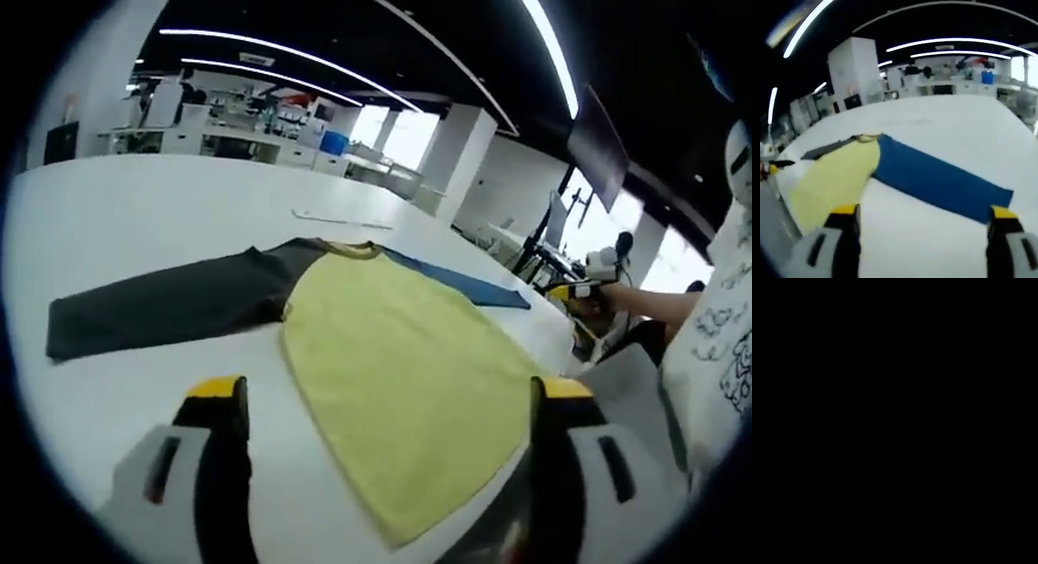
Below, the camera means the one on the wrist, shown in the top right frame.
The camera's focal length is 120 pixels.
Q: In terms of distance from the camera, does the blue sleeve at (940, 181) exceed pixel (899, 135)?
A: no
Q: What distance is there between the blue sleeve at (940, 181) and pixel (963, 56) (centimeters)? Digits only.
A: 694.8
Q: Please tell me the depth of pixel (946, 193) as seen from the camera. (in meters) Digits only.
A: 0.199
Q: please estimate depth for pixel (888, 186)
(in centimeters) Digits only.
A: 25.5
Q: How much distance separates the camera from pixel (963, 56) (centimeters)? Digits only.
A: 458.5
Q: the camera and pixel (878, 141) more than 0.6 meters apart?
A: no
